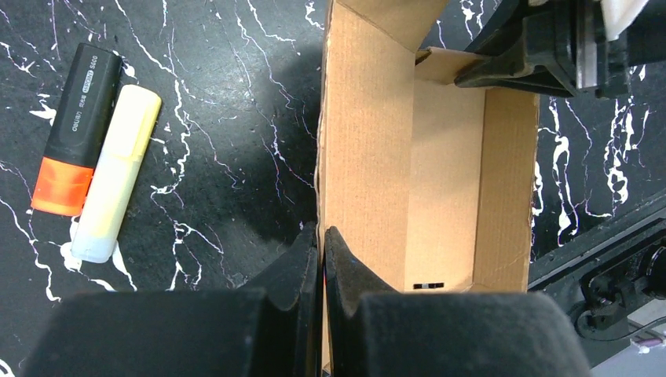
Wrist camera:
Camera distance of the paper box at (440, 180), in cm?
Around 28.4 cm
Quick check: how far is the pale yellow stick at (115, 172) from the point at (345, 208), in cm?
Around 15.5 cm
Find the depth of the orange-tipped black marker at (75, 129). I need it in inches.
Around 8.0 in
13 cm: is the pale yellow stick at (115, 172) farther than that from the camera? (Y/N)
Y
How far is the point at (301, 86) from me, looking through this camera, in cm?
Around 25.2 cm
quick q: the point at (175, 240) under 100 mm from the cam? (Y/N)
N
